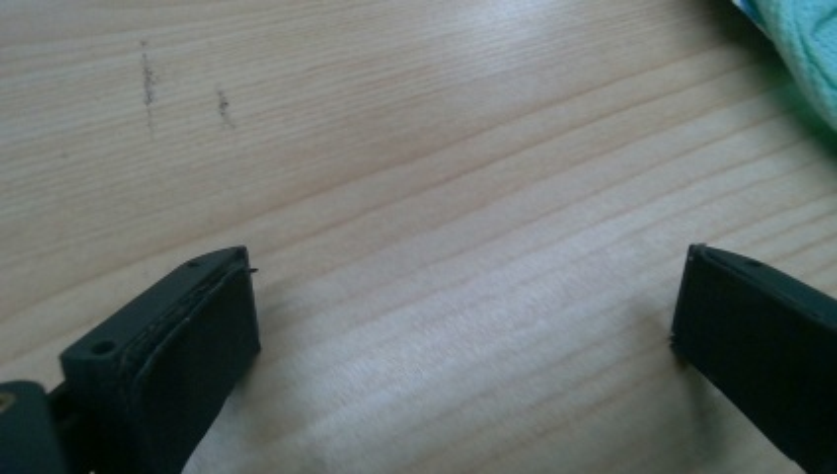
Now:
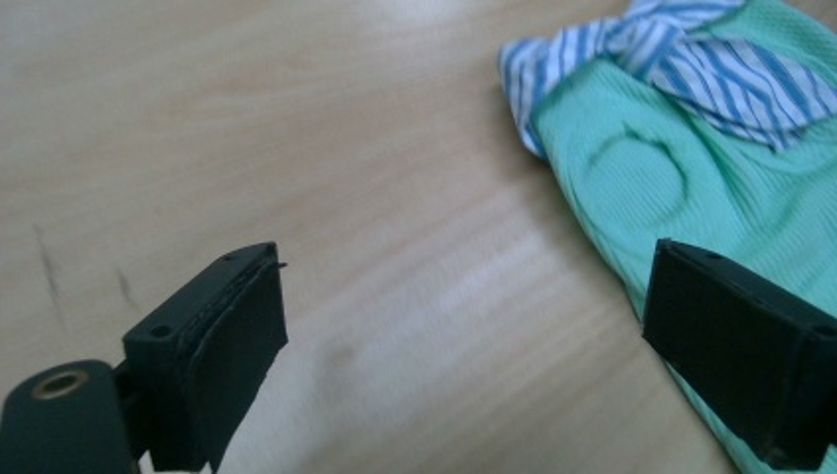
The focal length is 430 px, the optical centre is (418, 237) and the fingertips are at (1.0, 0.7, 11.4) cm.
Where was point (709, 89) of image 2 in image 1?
out of view
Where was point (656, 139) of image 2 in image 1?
out of view
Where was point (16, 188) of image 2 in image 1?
[130, 4]
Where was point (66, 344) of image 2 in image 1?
[151, 151]
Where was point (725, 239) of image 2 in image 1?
out of view
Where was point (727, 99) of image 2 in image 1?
out of view
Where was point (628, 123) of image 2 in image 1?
out of view
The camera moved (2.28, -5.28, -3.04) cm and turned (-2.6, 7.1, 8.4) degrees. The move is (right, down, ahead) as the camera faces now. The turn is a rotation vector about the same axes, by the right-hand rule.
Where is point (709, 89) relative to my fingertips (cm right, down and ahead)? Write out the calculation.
Same point in image 1: out of view, so can't triangulate
Depth ≈ 17.5 cm
Right of the camera ≈ 12.0 cm
Down from the camera ≈ -6.1 cm
From the fingertips = (right, down, depth) - fingertips = (12.0, -6.1, 17.5) - (1.0, 0.7, 11.4) = (11.0, -6.8, 6.1) cm
Between the fingers? no
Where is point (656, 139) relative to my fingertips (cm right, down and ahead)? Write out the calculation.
Same point in image 1: out of view, so can't triangulate
Depth ≈ 17.7 cm
Right of the camera = (x - centre x) * depth / focal length = (656 - 418) * 17.7 / 430 = 9.8 cm
Down from the camera = (y - centre y) * depth / focal length = (139 - 237) * 17.7 / 430 = -4.0 cm
From the fingertips = (right, down, depth) - fingertips = (9.8, -4.0, 17.7) - (1.0, 0.7, 11.4) = (8.8, -4.7, 6.3) cm
Between the fingers? no
